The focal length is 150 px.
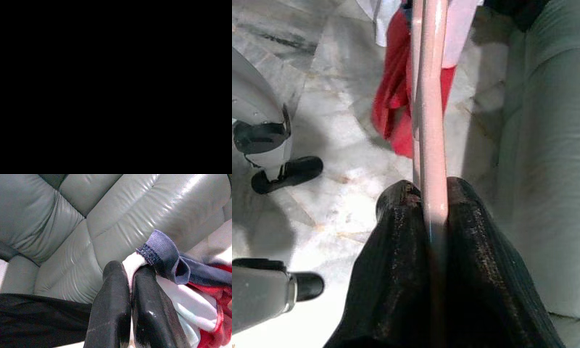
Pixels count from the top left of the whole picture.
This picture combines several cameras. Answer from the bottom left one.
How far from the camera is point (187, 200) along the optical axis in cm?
47.7

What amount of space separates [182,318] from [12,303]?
1.861ft

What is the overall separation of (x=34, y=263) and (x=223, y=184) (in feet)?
3.642

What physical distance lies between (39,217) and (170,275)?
0.967m

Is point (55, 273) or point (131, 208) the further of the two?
point (55, 273)

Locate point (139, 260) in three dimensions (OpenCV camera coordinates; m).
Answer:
(0.012, 0.000, 0.081)

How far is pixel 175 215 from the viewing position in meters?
0.493

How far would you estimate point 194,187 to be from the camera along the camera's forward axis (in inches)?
18.37

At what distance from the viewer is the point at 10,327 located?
492 millimetres

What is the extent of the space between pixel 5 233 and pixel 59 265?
41.7 cm

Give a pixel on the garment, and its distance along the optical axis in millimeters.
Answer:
[152, 251], 82 millimeters

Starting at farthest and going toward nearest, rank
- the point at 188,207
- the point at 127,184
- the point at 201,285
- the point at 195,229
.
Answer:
the point at 127,184 > the point at 195,229 > the point at 188,207 > the point at 201,285

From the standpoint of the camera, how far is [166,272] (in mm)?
86

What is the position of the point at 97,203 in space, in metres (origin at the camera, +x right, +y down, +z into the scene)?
(-0.118, -0.346, 0.875)

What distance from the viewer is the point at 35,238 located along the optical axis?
908mm

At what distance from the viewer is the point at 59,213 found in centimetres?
89.3

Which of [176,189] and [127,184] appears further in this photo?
[127,184]

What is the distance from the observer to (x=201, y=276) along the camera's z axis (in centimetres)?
11.7
